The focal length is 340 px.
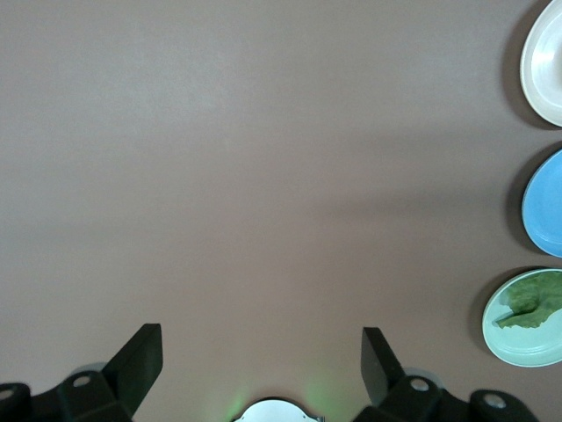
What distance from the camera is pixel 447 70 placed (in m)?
0.498

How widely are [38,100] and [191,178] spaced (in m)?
0.262

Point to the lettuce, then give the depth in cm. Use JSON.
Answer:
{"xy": [530, 303], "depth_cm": 59.6}

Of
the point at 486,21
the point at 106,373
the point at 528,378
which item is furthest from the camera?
the point at 528,378

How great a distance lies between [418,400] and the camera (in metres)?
0.097

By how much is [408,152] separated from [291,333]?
0.383m

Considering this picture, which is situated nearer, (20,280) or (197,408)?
(20,280)

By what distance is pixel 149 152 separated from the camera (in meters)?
0.543

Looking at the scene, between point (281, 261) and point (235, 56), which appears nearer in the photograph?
point (235, 56)

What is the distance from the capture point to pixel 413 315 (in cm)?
61.8

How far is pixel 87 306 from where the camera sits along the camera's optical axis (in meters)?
0.631

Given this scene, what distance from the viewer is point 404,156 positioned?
0.536 m

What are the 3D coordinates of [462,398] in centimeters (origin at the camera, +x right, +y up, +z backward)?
(35.3, -36.3, -66.6)

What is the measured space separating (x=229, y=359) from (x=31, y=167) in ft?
1.590

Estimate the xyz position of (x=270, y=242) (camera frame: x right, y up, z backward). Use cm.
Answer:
(-2.2, -4.7, -58.4)

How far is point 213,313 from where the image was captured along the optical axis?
628 millimetres

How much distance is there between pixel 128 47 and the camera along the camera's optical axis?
19.62 inches

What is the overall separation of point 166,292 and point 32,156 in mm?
315
